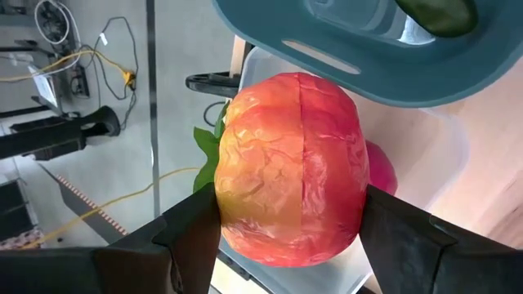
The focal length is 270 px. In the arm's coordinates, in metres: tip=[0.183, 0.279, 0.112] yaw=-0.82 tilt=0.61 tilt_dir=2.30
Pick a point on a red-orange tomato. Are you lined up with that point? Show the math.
Red-orange tomato: pixel (291, 178)
Going straight down, the gripper lands at: (288, 195)
Gap right in the image ≈ 0.011 m
Gap up in the image ≈ 0.019 m
Image right, in the arm's axes = (cos(yaw), sin(yaw)) = (cos(-0.82), sin(-0.82)) = (0.682, -0.731)
Image up, in the arm's axes = (-sin(yaw), cos(yaw)) = (0.731, 0.682)
Move = gap right × image right + gap up × image up = 0.011 × (0.682, -0.731) + 0.019 × (0.731, 0.682) = (0.021, 0.005) m
Goal = tip + move = (0.183, 0.279) + (0.021, 0.005) = (0.204, 0.284) m
Distance to move = √(0.021² + 0.005²) = 0.022 m
Lined up (within 0.02 m)? 0.022 ≥ 0.02, so no
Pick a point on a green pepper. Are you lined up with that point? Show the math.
Green pepper: pixel (445, 16)
Going straight down, the gripper lands at: (288, 195)
Gap right in the image ≈ 0.038 m
Gap up in the image ≈ 0.074 m
Image right, in the arm's axes = (cos(yaw), sin(yaw)) = (cos(-0.82), sin(-0.82)) = (0.682, -0.731)
Image up, in the arm's axes = (-sin(yaw), cos(yaw)) = (0.731, 0.682)
Move = gap right × image right + gap up × image up = 0.038 × (0.682, -0.731) + 0.074 × (0.731, 0.682) = (0.080, 0.023) m
Goal = tip + move = (0.183, 0.279) + (0.080, 0.023) = (0.263, 0.302) m
Distance to move = √(0.080² + 0.023²) = 0.083 m
Lined up (within 0.02 m)? 0.083 ≥ 0.02, so no
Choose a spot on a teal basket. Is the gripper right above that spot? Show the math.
Teal basket: pixel (353, 40)
Going straight down, the gripper lands at: (288, 195)
Gap right in the image ≈ -0.011 m (as if seen from straight overhead; perspective puts the point's pixel right of the landing spot)
Gap up in the image ≈ 0.065 m
Image right, in the arm's axes = (cos(yaw), sin(yaw)) = (cos(-0.82), sin(-0.82)) = (0.682, -0.731)
Image up, in the arm's axes = (-sin(yaw), cos(yaw)) = (0.731, 0.682)
Move = gap right × image right + gap up × image up = -0.011 × (0.682, -0.731) + 0.065 × (0.731, 0.682) = (0.040, 0.052) m
Goal = tip + move = (0.183, 0.279) + (0.040, 0.052) = (0.223, 0.331) m
Distance to move = √(0.040² + 0.052²) = 0.066 m
Lined up (within 0.02 m)? 0.066 ≥ 0.02, so no
